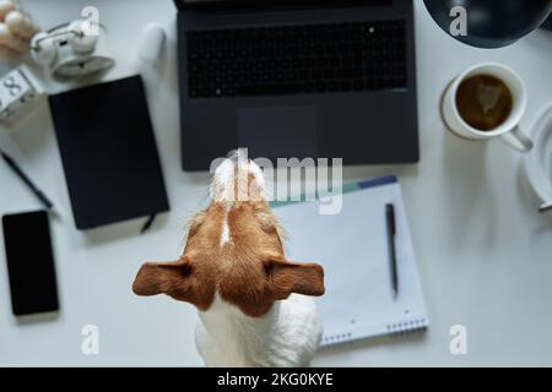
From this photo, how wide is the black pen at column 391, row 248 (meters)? Best guess: 0.01 metres.
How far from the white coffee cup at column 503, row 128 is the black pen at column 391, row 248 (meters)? I get 0.23 metres.
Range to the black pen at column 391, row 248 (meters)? Depth: 1.40 metres.
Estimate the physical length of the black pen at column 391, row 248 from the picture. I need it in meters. 0.13 metres or so.
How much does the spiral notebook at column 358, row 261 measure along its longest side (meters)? I'd guess 0.22 metres.
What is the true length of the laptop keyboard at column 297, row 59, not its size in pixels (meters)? Roughly 0.31 metres.
